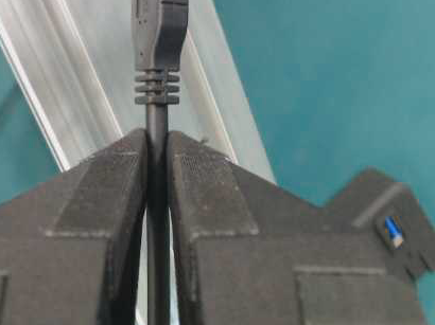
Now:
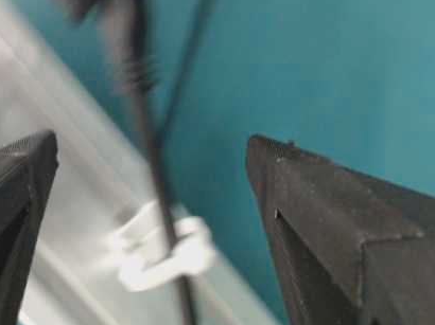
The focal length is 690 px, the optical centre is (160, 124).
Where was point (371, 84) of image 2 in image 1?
out of view
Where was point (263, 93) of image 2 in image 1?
out of view
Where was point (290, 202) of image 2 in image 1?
on the gripper
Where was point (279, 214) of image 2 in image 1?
on the gripper
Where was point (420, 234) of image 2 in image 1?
on the gripper
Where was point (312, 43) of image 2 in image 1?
out of view
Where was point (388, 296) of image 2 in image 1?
on the gripper
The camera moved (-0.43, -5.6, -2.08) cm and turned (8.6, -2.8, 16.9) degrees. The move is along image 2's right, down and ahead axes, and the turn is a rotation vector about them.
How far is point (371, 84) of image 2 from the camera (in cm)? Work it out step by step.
In image 1: out of view, so can't triangulate
Depth by eye ≈ 27.8 cm
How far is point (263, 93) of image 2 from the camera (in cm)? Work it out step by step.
In image 1: out of view, so can't triangulate
Depth by eye ≈ 26.3 cm
